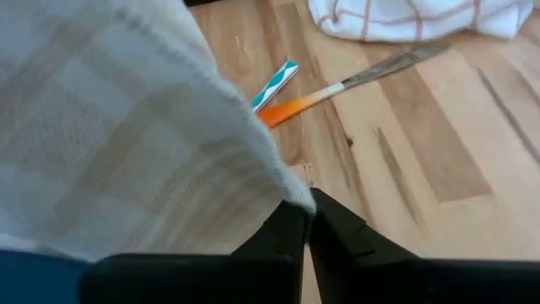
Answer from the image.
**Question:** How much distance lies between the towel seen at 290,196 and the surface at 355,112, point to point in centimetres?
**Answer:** about 20.2 cm

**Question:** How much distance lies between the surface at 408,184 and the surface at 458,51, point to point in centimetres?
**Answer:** about 18.1 cm

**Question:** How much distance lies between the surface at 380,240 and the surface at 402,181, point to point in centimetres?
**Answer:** about 18.5 cm

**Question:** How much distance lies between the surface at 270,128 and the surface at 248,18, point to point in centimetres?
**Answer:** about 19.8 cm

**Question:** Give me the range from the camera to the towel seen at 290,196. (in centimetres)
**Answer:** about 9.3 cm

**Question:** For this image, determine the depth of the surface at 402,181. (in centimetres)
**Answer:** about 22.8 cm

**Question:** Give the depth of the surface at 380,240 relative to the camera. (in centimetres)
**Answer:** about 6.4 cm

